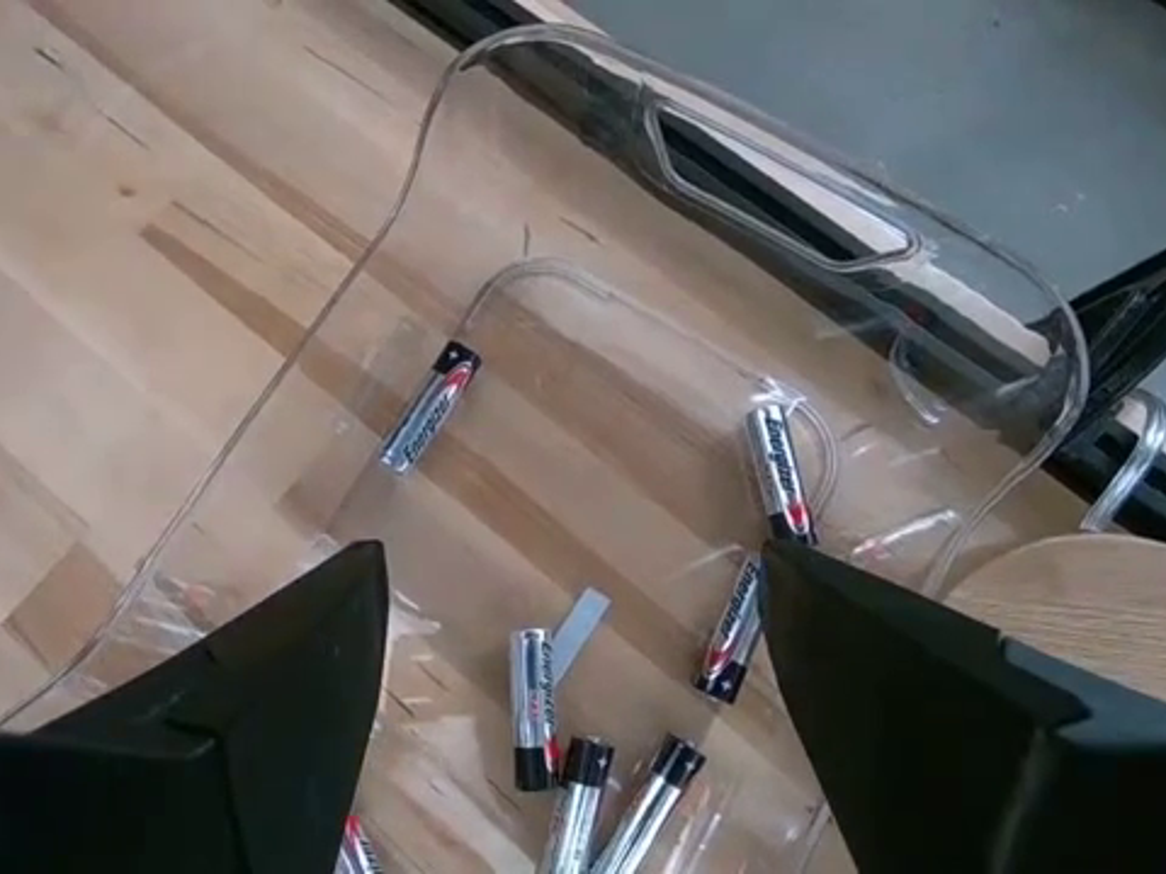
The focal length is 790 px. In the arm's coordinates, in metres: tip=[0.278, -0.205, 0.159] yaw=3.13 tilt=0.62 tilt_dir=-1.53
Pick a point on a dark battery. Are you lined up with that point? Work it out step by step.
Dark battery: at (768, 428)
Going straight down, the gripper lands at: (555, 615)
Error right in the picture ≈ 0.075 m
Error up in the picture ≈ 0.065 m
Picture right, in the arm's axes = (cos(yaw), sin(yaw)) = (cos(3.13), sin(3.13)) = (-1.000, 0.012)
Picture up, in the arm's axes = (-sin(yaw), cos(yaw)) = (-0.012, -1.000)
Move = error right * picture right + error up * picture up = 0.075 * (-1.000, 0.012) + 0.065 * (-0.012, -1.000) = (-0.076, -0.064) m
New position = tip + move = (0.278, -0.205) + (-0.076, -0.064) = (0.202, -0.269) m
Distance to move = sqrt((-0.076)^2 + (-0.064)^2) = 0.099 m
Lined up (within 0.02 m)? 0.099 >= 0.02, so no
